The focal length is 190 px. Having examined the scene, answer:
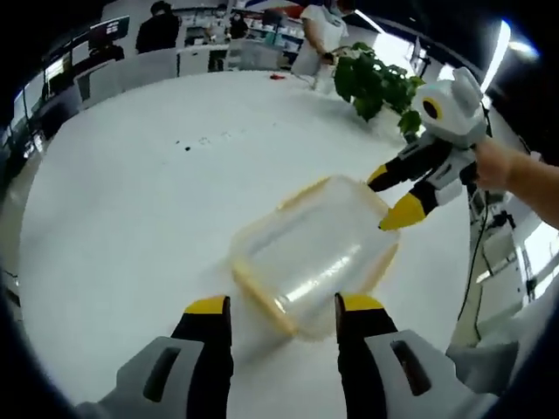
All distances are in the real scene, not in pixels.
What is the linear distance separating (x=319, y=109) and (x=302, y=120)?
0.483ft

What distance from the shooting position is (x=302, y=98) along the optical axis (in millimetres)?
580

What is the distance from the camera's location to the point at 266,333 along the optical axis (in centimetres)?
15.4

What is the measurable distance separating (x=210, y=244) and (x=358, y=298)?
0.164 meters

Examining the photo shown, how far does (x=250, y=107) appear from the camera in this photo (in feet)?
1.419

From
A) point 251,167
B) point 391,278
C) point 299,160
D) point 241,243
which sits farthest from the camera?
point 299,160

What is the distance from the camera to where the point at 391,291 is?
0.212 meters

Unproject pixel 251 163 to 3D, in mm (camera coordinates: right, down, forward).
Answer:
(-52, -76, 294)

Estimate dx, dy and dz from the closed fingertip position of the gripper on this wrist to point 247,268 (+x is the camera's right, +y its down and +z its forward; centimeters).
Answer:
(-3.5, 1.0, 5.9)

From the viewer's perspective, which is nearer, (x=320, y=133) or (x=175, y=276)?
(x=175, y=276)

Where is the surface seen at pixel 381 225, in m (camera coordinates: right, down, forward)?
(0.102, 0.016, 0.176)

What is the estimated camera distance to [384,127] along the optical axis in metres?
0.487

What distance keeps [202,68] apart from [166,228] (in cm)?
272.6

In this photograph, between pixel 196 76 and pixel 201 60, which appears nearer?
pixel 196 76

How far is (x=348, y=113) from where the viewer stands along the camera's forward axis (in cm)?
60.0

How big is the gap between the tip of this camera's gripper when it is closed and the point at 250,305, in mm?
71

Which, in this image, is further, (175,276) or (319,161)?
(319,161)

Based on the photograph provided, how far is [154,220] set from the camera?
0.192 metres

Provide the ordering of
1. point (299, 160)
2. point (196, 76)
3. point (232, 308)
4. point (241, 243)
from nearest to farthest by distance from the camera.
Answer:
point (232, 308) < point (241, 243) < point (299, 160) < point (196, 76)

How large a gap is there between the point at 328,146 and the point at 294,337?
373mm

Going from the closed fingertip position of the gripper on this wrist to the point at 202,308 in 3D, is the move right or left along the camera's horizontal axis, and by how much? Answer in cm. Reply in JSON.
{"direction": "left", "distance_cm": 4.2}

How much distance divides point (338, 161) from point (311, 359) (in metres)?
0.347

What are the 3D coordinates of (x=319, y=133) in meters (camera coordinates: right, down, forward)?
(0.085, -0.185, 0.418)

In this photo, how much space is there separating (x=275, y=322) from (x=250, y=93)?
60.2cm

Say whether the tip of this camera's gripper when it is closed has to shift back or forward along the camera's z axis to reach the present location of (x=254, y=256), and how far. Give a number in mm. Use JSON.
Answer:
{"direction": "forward", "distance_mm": 68}

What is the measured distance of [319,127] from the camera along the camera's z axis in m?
0.445

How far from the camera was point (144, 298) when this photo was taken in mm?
137
